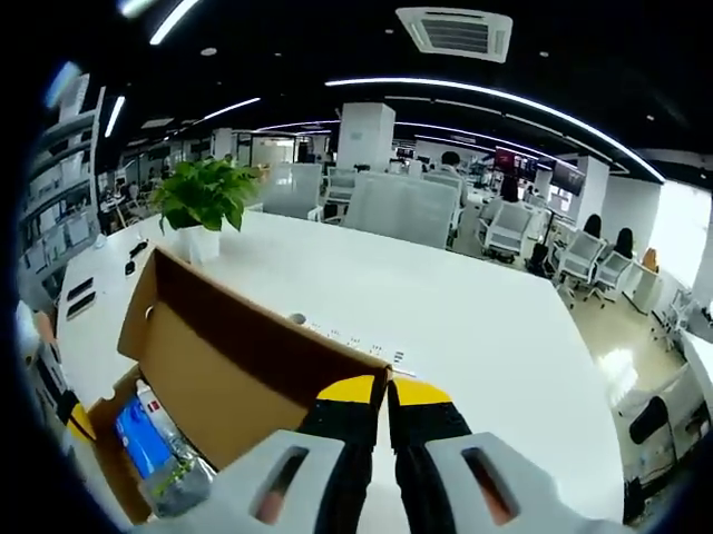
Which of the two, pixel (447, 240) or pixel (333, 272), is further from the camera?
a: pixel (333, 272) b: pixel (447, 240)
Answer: b
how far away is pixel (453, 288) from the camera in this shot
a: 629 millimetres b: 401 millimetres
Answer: a
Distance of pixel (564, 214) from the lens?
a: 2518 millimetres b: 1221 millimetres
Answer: a
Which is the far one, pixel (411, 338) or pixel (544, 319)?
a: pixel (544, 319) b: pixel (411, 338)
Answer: a
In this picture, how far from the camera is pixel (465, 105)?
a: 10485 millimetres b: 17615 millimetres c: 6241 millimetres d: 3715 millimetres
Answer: d
